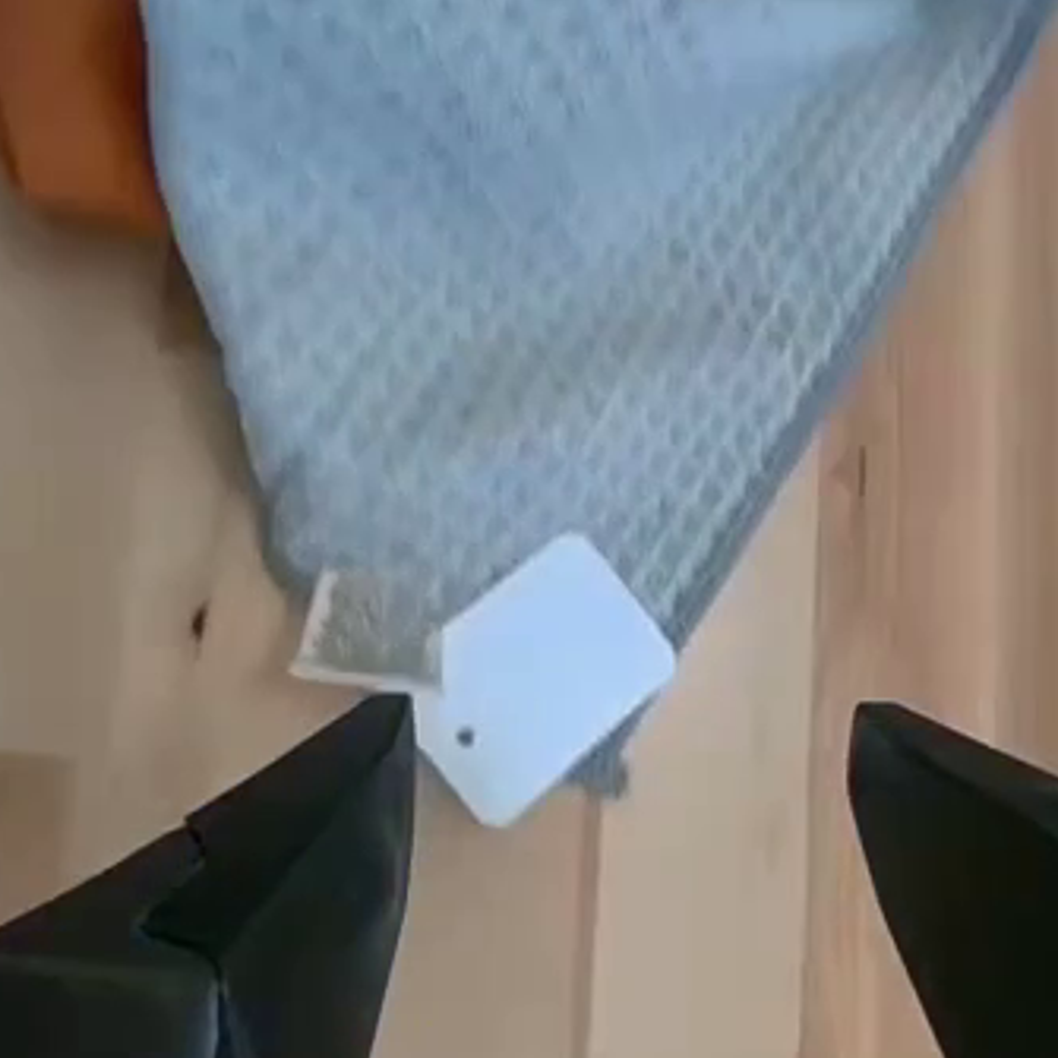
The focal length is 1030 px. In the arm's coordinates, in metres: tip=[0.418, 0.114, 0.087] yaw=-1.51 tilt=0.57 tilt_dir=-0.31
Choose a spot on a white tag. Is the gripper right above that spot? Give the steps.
White tag: pixel (541, 677)
Going straight down, the gripper lands at: (494, 739)
Error right in the picture ≈ 0.010 m
Error up in the picture ≈ 0.011 m
Picture right, in the arm's axes = (cos(yaw), sin(yaw)) = (cos(-1.51), sin(-1.51)) = (0.061, -0.998)
Picture up, in the arm's axes = (-sin(yaw), cos(yaw)) = (0.998, 0.061)
Move = error right × picture right + error up × picture up = 0.010 × (0.061, -0.998) + 0.011 × (0.998, 0.061) = (0.012, -0.009) m
Goal = tip + move = (0.418, 0.114) + (0.012, -0.009) = (0.430, 0.105) m
Length of the move = √(0.012² + (-0.009)²) = 0.015 m
Lined up (within 0.02 m)? 0.015 < 0.02, so yes
